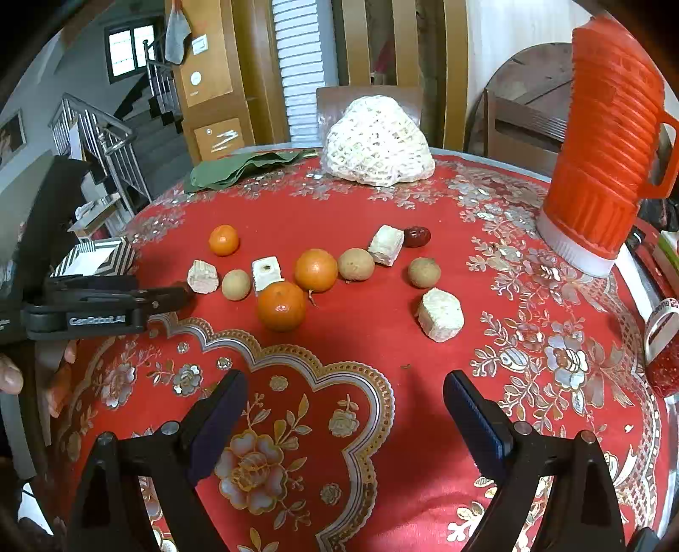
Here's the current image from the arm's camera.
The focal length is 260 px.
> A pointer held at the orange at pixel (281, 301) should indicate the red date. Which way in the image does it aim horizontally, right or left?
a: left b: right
b: right
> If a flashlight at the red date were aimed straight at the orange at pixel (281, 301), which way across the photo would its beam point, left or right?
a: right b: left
b: left
